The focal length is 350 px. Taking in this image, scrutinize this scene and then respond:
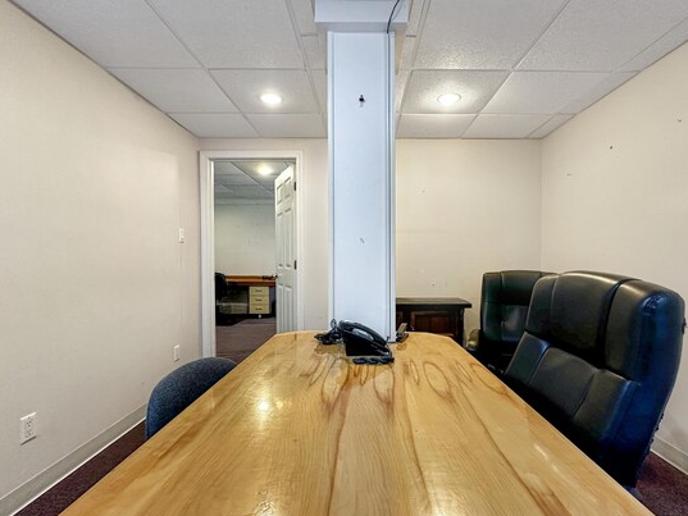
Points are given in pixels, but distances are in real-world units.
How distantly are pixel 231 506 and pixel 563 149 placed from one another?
11.3ft

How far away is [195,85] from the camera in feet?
7.86

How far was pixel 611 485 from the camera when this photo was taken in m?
0.51

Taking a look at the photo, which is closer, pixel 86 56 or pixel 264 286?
pixel 86 56

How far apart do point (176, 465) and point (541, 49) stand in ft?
7.89

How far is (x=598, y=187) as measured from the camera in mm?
2469

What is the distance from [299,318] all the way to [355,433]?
2.65 meters

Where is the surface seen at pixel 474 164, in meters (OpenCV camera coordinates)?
(1.28, -0.91, 3.32)

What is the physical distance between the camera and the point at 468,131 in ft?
10.2

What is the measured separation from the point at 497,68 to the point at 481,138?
4.27 ft

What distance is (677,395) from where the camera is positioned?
180cm

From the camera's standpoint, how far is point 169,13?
172 cm

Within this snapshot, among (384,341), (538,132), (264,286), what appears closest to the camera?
(384,341)

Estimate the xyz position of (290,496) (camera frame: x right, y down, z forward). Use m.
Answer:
(-0.08, 0.35, 0.51)

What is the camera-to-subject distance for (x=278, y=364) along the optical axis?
1171 millimetres

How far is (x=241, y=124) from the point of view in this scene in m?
3.08

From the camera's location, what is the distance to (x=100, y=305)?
7.16 ft

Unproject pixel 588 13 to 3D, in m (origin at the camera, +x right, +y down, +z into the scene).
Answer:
(1.15, -1.15, 1.59)

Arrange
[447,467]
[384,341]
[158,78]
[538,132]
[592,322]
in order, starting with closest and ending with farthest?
[447,467]
[592,322]
[384,341]
[158,78]
[538,132]

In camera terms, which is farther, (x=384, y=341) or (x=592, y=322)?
(x=384, y=341)

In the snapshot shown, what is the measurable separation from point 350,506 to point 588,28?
2.28 meters

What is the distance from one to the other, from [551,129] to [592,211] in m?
0.95

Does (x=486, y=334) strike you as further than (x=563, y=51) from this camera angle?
Yes
